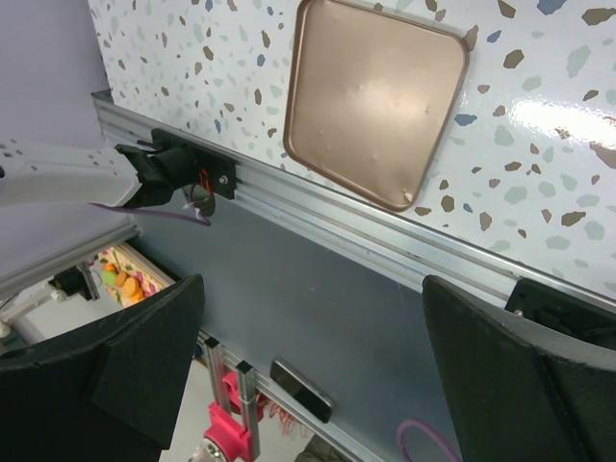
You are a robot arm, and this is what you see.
Query: What's the z-distance of the spot at pixel <1, 142> from the camera?
1: 34 cm
2: 64 cm
Result: 1
Query: For this image, determine the depth of the spot at pixel <90, 81>.
1: 72 cm
2: 135 cm
Result: 1
Query: I'm wondering how far the spot at pixel <90, 81> is from the spot at pixel <1, 142>.
1: 46 cm
2: 22 cm
3: 10 cm
Result: 1
Query: Camera distance of the spot at pixel <266, 155>?
1: 95 cm
2: 53 cm
3: 29 cm
Result: 2
